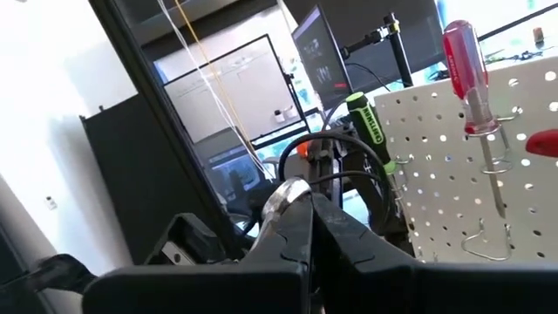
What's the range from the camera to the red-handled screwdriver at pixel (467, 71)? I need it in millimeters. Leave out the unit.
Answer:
224
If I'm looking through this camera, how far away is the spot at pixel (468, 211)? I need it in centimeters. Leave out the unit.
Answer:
33.6
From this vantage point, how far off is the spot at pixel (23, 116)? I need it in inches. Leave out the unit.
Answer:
91.6
